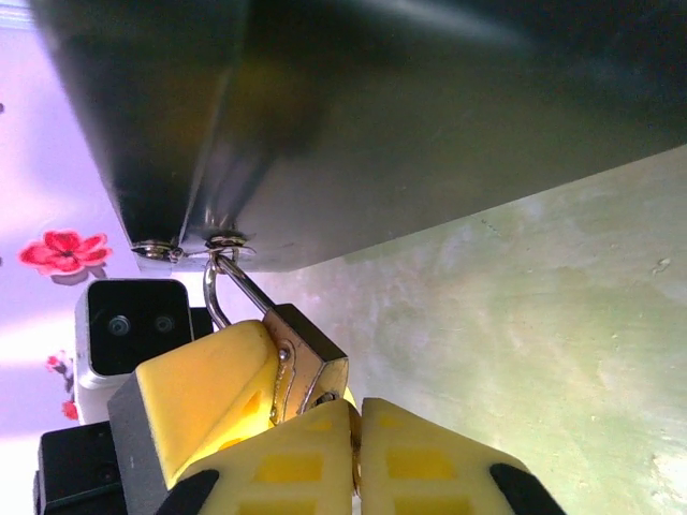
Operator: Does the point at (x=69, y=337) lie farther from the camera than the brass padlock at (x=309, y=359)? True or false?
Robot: True
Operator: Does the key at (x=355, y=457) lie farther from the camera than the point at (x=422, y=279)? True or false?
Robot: False
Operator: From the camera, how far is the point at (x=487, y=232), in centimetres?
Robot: 13.4 centimetres
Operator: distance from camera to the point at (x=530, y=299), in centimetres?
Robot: 12.2 centimetres
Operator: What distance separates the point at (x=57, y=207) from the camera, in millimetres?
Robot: 642 millimetres
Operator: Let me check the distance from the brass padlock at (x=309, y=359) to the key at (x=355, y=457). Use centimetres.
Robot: 3.3 centimetres
